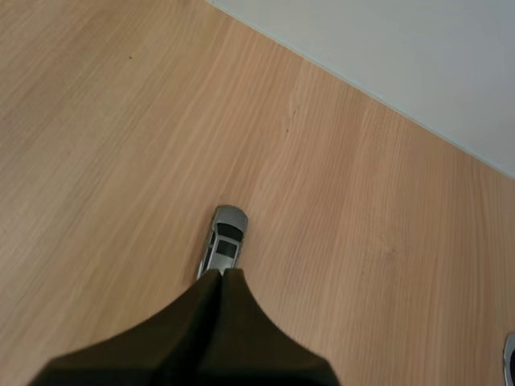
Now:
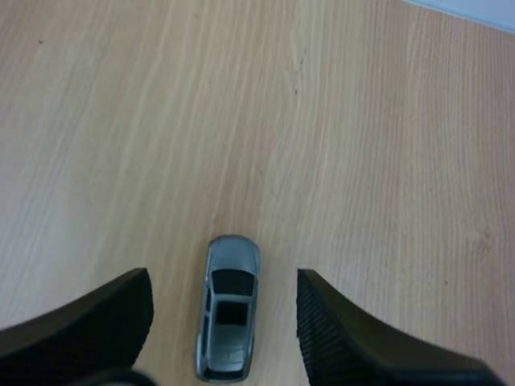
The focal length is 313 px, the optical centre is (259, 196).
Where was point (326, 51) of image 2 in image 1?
[310, 111]
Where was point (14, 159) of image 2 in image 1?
[98, 125]
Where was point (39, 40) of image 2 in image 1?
[129, 56]
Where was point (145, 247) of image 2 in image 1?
[172, 202]
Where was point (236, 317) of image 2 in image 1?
[229, 252]
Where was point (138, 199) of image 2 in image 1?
[173, 170]
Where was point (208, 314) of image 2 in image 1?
[212, 246]
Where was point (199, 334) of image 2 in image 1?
[202, 259]
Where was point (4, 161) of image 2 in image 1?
[91, 124]
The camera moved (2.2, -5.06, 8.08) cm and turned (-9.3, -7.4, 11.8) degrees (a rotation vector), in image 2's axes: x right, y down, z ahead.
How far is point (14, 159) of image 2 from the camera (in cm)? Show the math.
Match in image 1: (98, 125)
Lens distortion: small
With the camera's turn undone = (98, 125) rotated by (9.3, 7.4, -11.8) degrees = (125, 106)
Disparity in x = 125 - 14 = 111 px
Pixels from centre = 125 - 259 = -134 px
Depth = (focal length · move right - pixels from centre · move ahead) / disparity = (313 · 2.2 - (-134) · 8.08) / 111 = (688.6 - (-1082.72)) / 111 = 1771.32 / 111 = 16.0 cm
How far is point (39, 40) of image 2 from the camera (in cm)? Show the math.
Match in image 1: (129, 56)
Lens distortion: small
With the camera's turn undone = (129, 56) rotated by (9.3, 7.4, -11.8) degrees = (134, 27)
Disparity in x = 134 - 39 = 95 px
Pixels from centre = 134 - 259 = -125 px
Depth = (focal length · move right - pixels from centre · move ahead) / disparity = (313 · 2.2 - (-125) · 8.08) / 95 = (688.6 - (-1010)) / 95 = 1698.6 / 95 = 17.9 cm
